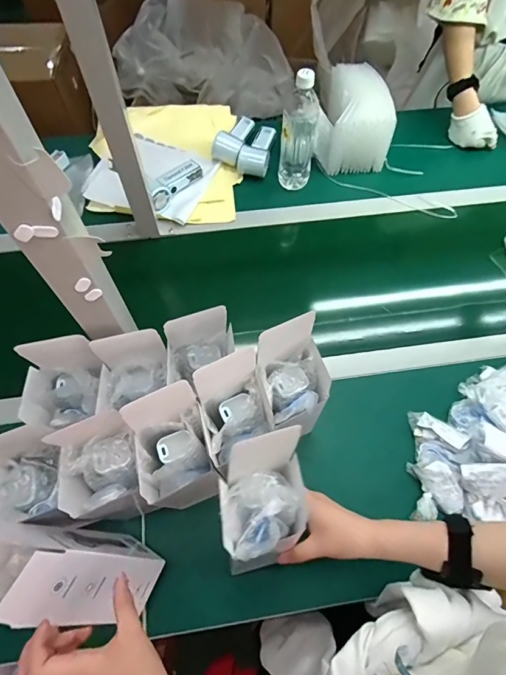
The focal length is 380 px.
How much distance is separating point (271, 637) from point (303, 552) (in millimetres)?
275

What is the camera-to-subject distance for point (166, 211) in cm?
76.5

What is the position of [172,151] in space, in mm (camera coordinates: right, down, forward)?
(-178, -411, 845)

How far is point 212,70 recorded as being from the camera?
1.464 m

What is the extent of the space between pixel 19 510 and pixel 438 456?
531mm

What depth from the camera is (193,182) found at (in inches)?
31.59

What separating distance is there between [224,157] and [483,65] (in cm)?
66.4

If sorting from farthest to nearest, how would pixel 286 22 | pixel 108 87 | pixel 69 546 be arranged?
1. pixel 286 22
2. pixel 108 87
3. pixel 69 546

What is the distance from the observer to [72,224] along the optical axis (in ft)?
0.919

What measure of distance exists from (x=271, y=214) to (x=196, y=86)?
3.660 ft

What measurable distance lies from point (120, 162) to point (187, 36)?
3.930 feet

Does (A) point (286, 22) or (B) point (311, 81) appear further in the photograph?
(A) point (286, 22)

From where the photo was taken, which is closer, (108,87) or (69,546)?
(69,546)

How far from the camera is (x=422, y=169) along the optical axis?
2.767ft

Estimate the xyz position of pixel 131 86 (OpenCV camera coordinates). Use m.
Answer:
(-0.481, -0.995, 1.521)

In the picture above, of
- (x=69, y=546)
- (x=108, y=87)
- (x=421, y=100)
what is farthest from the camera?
(x=421, y=100)

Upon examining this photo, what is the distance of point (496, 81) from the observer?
3.075 ft

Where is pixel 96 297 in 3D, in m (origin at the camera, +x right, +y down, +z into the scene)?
(-0.143, -0.036, 0.349)

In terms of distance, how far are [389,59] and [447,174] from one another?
1.154 m

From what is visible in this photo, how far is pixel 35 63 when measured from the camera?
1.459 metres

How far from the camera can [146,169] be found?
31.14 inches

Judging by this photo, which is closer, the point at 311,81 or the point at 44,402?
the point at 44,402

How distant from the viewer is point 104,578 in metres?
0.399
